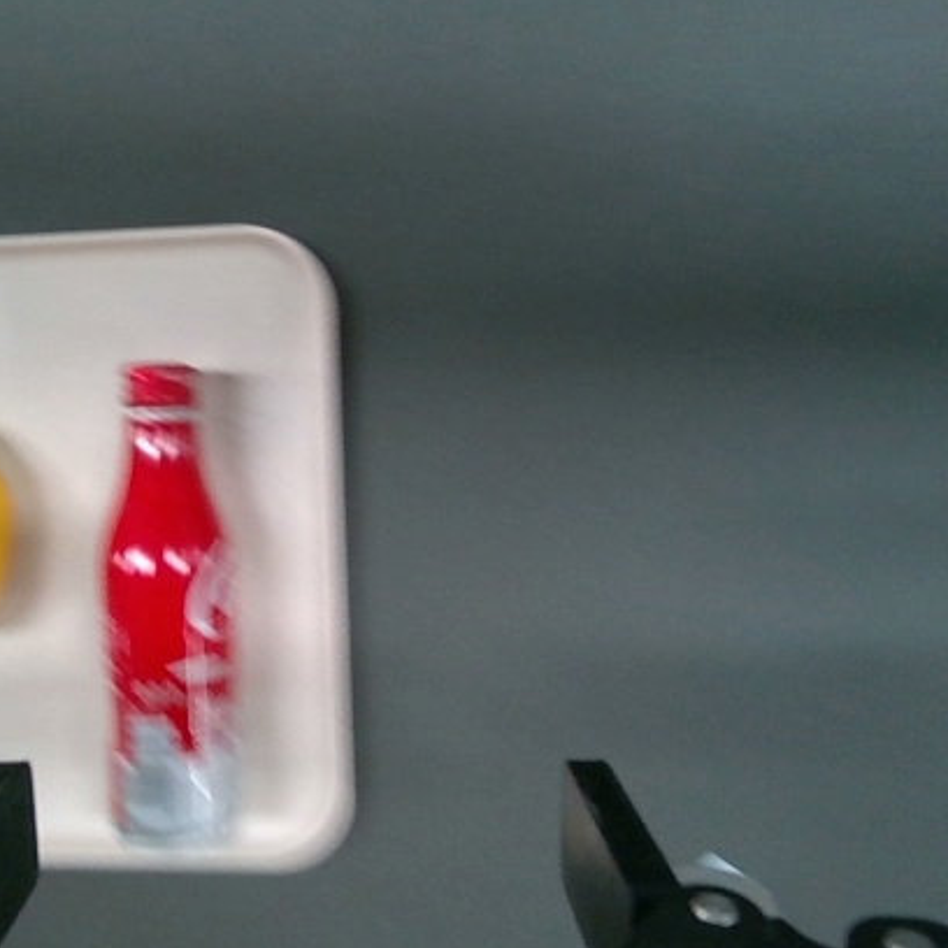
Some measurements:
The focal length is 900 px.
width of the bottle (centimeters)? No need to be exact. 5
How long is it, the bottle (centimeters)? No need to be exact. 19
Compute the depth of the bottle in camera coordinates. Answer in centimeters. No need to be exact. 34
